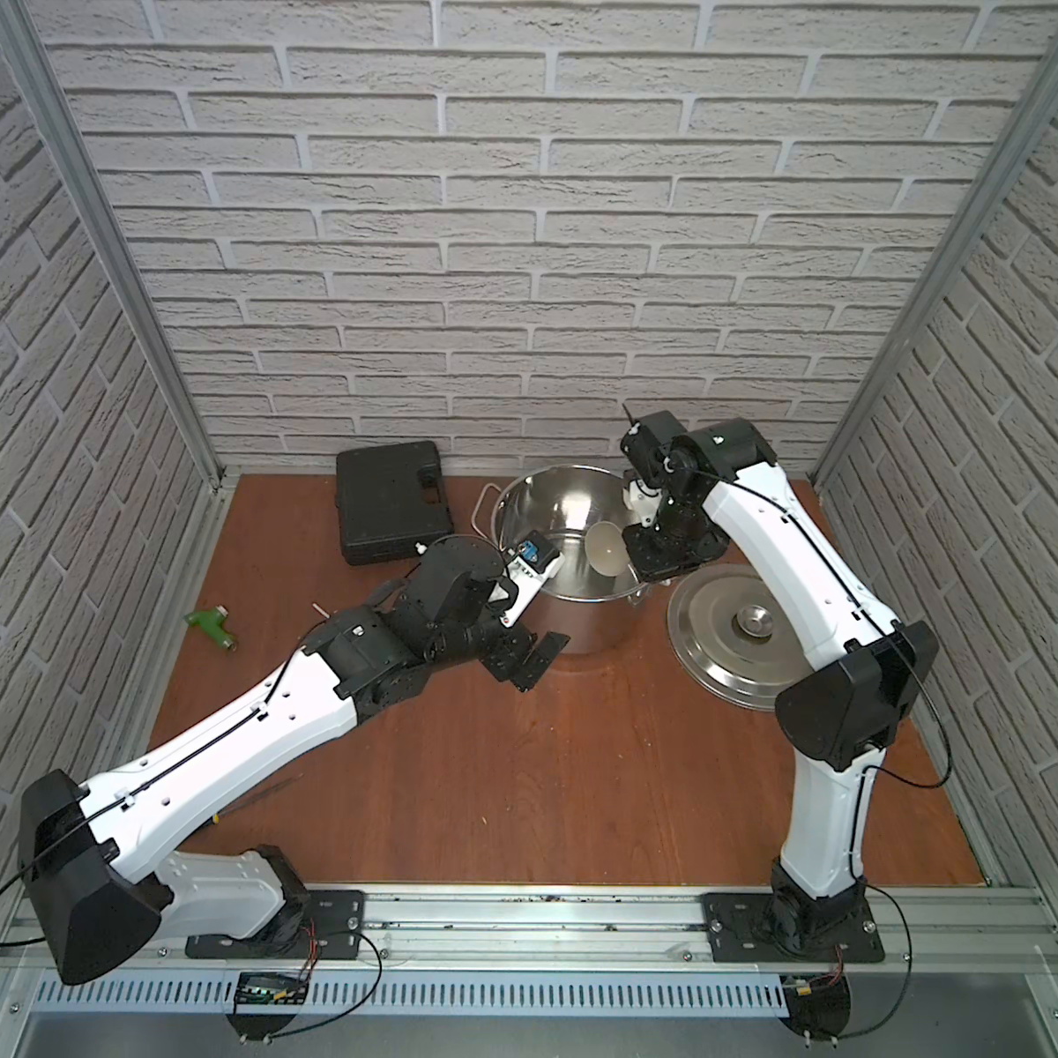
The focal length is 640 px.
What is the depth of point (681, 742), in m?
0.908
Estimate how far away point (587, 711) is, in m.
0.933
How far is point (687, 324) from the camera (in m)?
1.028
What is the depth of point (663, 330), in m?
1.039
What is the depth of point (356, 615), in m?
0.525
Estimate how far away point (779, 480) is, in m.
0.576
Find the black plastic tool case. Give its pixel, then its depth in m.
(378, 488), 1.149 m
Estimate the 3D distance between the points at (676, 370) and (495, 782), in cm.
73.1
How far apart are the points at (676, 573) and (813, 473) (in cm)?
68.3
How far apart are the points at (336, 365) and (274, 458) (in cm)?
26.8
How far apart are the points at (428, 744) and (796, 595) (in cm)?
55.8
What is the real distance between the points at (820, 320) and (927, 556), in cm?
40.4
